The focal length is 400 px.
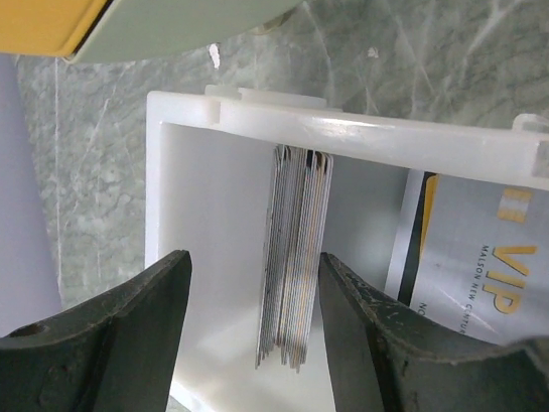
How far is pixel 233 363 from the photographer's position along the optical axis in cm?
17.1

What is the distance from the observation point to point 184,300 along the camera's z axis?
5.56 inches

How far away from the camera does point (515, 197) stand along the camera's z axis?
0.133 metres

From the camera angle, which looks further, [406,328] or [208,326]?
[208,326]

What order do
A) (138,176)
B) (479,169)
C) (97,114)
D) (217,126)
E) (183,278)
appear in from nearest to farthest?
(479,169) → (217,126) → (183,278) → (138,176) → (97,114)

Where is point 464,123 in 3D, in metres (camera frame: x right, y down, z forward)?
(0.072, -0.031, 0.151)

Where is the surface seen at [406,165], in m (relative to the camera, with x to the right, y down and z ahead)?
(0.029, -0.009, 0.086)

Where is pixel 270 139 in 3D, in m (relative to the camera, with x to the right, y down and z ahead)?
(-0.001, -0.018, 0.107)

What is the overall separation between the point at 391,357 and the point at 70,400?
0.169ft

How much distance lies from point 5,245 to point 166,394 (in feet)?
1.198

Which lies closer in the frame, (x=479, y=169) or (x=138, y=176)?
(x=479, y=169)

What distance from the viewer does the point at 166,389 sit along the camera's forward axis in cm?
11.7

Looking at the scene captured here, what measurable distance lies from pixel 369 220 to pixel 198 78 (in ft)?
0.451

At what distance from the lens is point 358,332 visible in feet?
0.280

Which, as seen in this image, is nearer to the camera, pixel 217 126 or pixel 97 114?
pixel 217 126

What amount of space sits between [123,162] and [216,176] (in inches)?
6.91

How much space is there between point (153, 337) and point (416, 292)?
107 mm

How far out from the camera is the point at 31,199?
414mm

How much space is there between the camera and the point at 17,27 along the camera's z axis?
0.115 m

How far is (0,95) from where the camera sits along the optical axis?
1.304 feet

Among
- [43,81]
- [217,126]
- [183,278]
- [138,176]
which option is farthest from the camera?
[43,81]

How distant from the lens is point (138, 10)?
122 millimetres

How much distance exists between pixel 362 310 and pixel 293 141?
45mm
